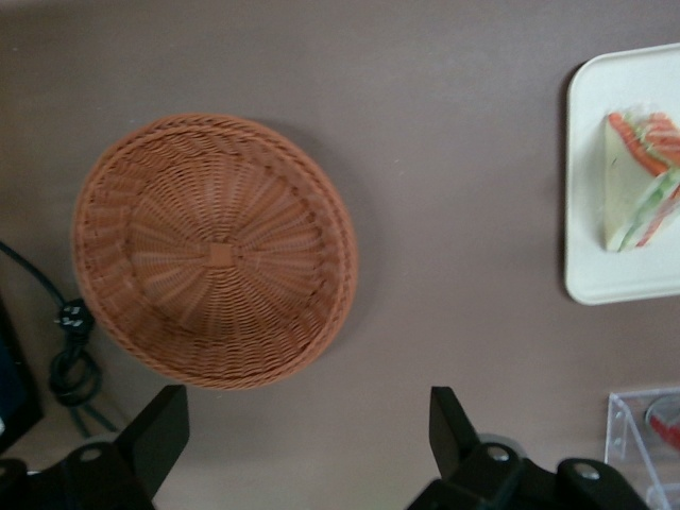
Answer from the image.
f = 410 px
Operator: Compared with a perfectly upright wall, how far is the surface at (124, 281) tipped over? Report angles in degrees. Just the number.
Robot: 35
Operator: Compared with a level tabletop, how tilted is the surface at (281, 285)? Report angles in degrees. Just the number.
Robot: 2
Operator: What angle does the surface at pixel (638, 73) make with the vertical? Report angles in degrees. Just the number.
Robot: 89
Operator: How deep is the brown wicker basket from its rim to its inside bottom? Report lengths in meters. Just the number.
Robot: 0.043
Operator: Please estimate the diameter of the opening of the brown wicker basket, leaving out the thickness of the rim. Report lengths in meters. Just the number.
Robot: 0.276
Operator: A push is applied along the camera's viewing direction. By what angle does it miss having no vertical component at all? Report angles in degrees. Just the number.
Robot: 74
